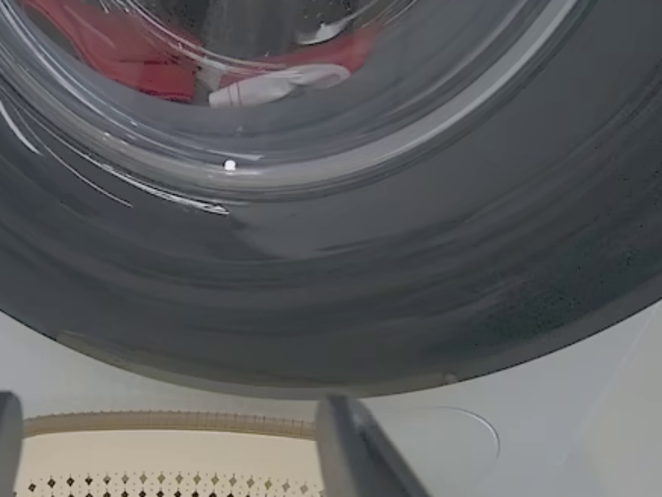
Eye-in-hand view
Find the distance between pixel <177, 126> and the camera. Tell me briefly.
About 40.4 cm from the camera.

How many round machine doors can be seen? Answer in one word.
One

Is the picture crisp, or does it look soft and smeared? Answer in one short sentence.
The picture looks soft and somewhat smeared, with little fine detail.

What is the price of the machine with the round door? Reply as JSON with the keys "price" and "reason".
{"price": null, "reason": "The photo does not show what the machine costs, so I can't tell."}

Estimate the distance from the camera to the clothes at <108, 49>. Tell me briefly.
Its depth is about 40.0 cm.

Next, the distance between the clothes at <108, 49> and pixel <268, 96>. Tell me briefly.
~9.1 cm

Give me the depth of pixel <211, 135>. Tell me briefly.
Close to 41.0 cm.

